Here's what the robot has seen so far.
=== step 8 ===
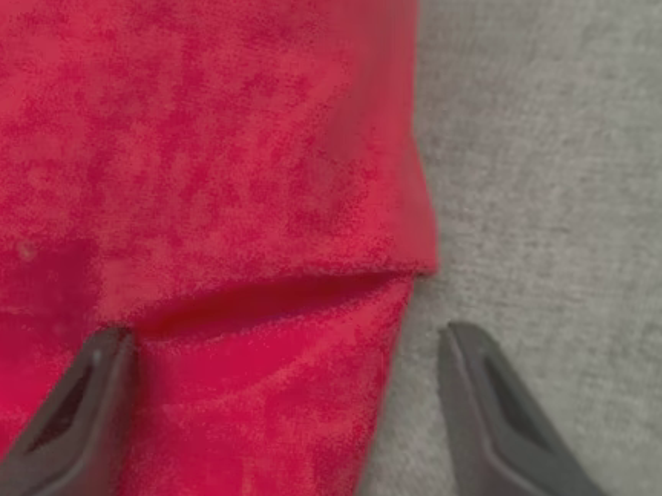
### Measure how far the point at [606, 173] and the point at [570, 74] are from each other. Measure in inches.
0.8 inches

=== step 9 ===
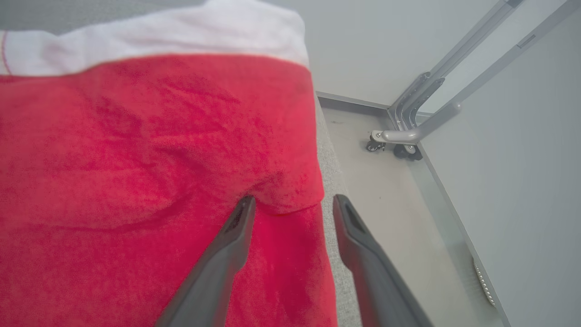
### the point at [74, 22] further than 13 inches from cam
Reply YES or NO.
NO

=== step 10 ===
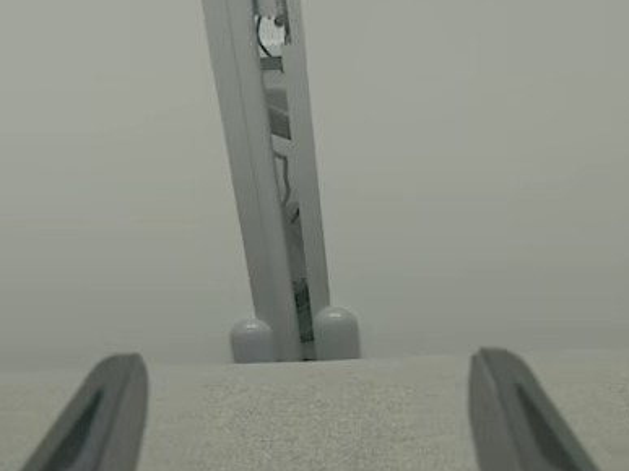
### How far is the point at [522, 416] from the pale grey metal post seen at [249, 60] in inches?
21.8 inches

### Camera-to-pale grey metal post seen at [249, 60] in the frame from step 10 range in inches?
24.4 inches

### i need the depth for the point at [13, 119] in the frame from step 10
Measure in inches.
25.4 inches

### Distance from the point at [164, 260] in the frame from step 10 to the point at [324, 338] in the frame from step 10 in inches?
6.0 inches

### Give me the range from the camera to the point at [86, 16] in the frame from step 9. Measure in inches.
7.5 inches

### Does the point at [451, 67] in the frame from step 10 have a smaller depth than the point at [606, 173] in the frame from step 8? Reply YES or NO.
NO

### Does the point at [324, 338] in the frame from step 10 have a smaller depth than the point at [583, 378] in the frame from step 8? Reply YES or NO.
NO

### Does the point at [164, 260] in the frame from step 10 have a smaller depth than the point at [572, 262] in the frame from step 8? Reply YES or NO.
NO

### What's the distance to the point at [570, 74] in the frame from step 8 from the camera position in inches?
4.5 inches

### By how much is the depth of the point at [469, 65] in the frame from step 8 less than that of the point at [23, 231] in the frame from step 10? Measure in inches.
21.9 inches

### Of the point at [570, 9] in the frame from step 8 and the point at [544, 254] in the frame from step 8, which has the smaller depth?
the point at [544, 254] in the frame from step 8

